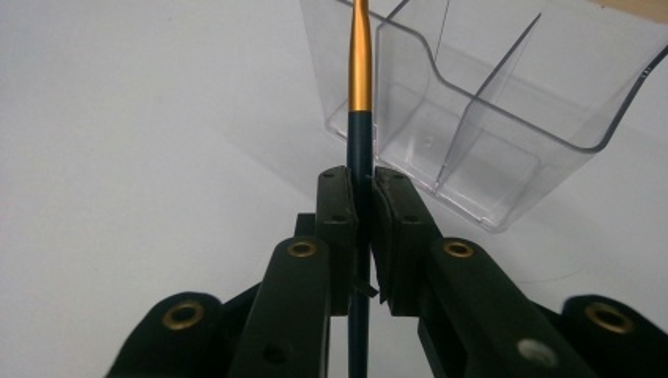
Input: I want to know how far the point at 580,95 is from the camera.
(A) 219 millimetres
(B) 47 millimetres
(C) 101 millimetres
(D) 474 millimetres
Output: (A) 219 millimetres
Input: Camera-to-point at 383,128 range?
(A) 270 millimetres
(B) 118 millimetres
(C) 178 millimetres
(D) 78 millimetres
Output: (C) 178 millimetres
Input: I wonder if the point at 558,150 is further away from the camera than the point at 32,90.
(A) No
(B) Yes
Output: (A) No
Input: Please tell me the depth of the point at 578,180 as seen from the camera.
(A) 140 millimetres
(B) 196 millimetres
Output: (B) 196 millimetres
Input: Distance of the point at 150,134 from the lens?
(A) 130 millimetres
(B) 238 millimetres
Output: (B) 238 millimetres
